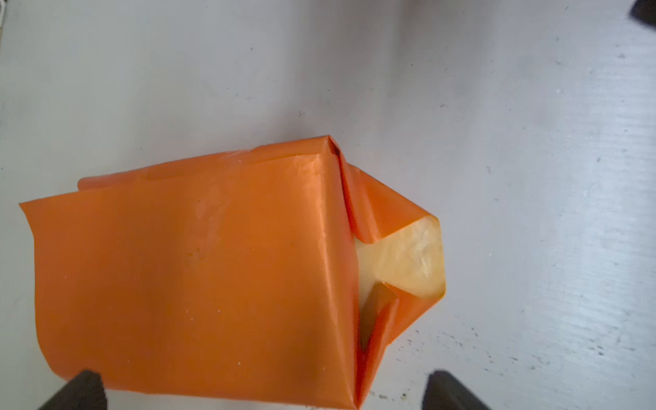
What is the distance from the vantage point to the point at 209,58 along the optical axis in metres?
0.288

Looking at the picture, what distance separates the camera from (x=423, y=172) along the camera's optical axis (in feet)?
0.826

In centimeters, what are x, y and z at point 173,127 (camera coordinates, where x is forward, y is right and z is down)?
(29.2, -14.0, -6.6)

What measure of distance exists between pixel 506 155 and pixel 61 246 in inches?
11.85

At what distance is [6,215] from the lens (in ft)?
1.082

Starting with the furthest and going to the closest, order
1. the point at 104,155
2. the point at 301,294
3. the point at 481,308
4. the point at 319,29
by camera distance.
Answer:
the point at 104,155 > the point at 319,29 > the point at 481,308 > the point at 301,294

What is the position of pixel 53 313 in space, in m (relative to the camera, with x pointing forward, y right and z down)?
(0.215, -0.193, 0.072)

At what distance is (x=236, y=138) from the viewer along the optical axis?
0.279m

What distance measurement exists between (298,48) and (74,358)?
269 mm

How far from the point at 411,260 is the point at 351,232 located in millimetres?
52

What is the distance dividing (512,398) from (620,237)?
10.6 centimetres

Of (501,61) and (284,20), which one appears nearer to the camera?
(501,61)

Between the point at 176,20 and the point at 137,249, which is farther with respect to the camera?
the point at 176,20

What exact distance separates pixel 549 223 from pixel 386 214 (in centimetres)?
9.3

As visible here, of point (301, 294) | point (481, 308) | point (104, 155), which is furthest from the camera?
point (104, 155)

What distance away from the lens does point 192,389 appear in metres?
0.196

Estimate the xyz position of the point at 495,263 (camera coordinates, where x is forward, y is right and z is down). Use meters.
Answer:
(0.241, 0.101, 0.034)

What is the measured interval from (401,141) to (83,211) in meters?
0.223

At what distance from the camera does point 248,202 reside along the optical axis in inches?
7.42

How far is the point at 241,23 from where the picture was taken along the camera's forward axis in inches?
11.17

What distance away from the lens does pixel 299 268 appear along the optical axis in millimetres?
184

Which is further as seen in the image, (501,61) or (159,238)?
(501,61)

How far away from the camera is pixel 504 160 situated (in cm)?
24.3
